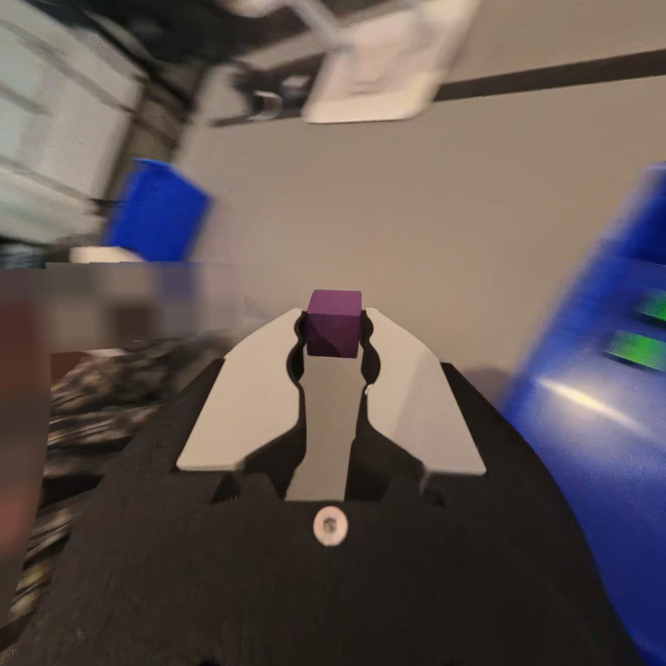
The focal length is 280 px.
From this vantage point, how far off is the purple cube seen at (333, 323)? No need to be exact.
12 centimetres

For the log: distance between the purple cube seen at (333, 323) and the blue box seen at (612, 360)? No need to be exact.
25 centimetres

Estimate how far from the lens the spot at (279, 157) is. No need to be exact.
53 centimetres

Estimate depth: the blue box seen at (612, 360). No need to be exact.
22 centimetres

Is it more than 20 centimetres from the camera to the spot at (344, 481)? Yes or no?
yes

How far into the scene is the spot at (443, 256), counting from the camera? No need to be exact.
32 centimetres

